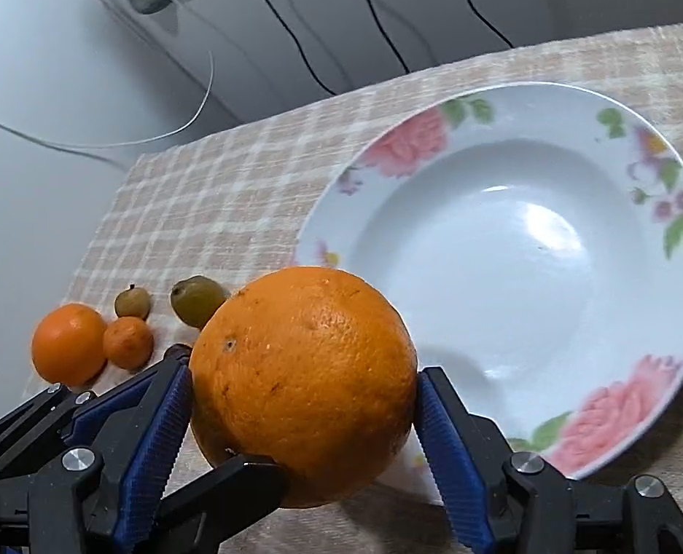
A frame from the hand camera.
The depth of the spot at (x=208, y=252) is 31.7 centimeters.
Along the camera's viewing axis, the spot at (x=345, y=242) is 21.3 centimeters out.
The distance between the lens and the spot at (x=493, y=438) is 8.7 centimeters.
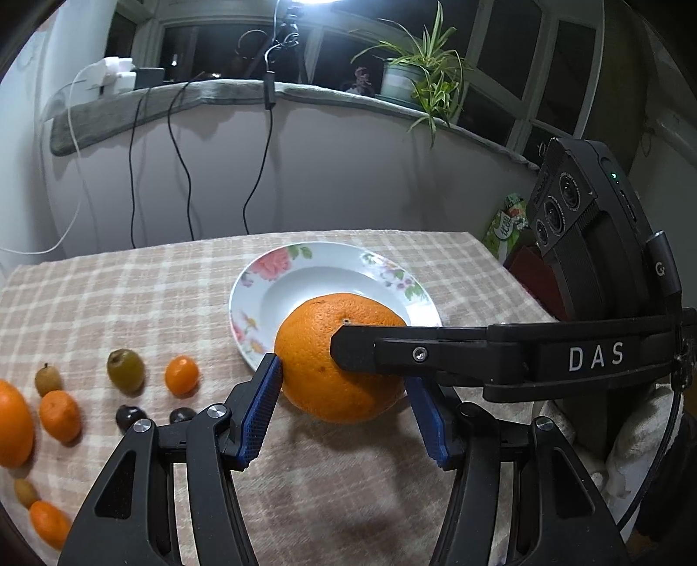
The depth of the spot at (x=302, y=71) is 87.2 centimeters.
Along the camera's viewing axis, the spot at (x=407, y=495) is 13.5 centimeters out.
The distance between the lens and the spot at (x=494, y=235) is 77.4 centimeters.
